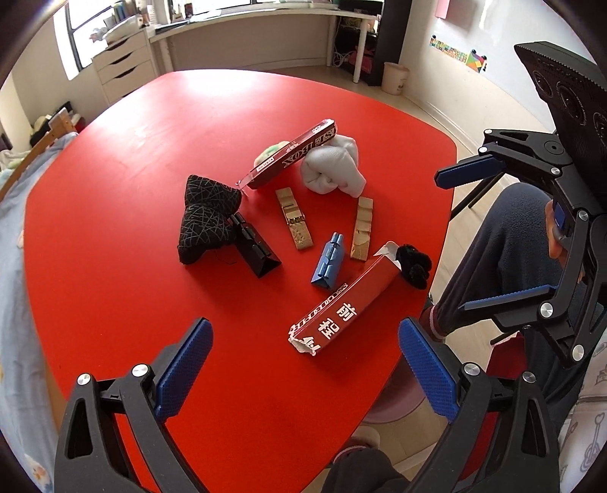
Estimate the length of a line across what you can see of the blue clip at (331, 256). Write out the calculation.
True size ≈ 3.6 cm
Endpoints: (321, 286), (339, 234)
Apparent size = √((339 − 321)² + (286 − 234)²) = 55 px
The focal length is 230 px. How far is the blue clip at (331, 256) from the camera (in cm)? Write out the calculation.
Distance from the camera = focal length × true size ÷ apparent size = 230 × 3.6 ÷ 55 = 15.1 cm
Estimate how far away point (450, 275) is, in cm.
69.8
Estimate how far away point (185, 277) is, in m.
0.152
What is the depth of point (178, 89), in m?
0.322
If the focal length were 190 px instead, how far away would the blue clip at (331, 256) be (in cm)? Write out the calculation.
Distance from the camera = focal length × true size ÷ apparent size = 190 × 3.6 ÷ 55 = 12.4 cm
